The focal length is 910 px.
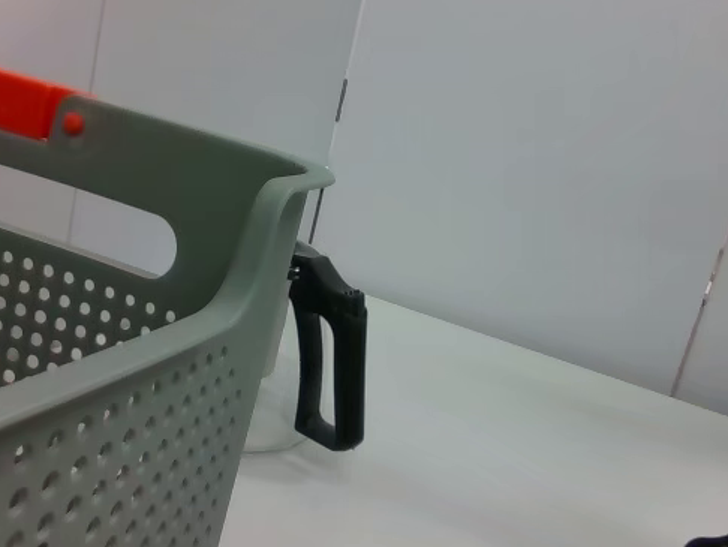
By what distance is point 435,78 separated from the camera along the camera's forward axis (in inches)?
35.42

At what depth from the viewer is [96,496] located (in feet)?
0.732

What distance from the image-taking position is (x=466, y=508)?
525 millimetres

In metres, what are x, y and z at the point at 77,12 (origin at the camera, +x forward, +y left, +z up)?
(0.551, 0.171, 0.156)

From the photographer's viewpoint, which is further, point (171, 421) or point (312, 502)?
point (312, 502)

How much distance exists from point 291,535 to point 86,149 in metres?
0.214

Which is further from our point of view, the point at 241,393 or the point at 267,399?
the point at 267,399

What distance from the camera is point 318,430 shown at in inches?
20.68

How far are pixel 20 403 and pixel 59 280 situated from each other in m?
0.217

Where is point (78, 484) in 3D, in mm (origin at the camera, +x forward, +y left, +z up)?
(211, 66, -49)

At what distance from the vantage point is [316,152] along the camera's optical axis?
0.922m

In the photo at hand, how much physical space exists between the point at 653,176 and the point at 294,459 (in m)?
0.480

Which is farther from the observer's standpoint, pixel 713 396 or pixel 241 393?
pixel 713 396

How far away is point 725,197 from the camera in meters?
0.829

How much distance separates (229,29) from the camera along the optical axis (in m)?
0.709

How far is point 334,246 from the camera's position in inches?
37.75

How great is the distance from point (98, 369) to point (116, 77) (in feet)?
1.453

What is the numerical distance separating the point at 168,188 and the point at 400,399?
351 millimetres

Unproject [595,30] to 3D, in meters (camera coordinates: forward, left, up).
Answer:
(0.845, -0.212, 0.223)

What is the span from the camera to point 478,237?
90.7cm

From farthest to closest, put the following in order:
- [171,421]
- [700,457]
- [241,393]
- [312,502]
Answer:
[700,457]
[312,502]
[241,393]
[171,421]

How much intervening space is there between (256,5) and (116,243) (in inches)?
8.94

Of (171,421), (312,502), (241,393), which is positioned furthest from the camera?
(312,502)
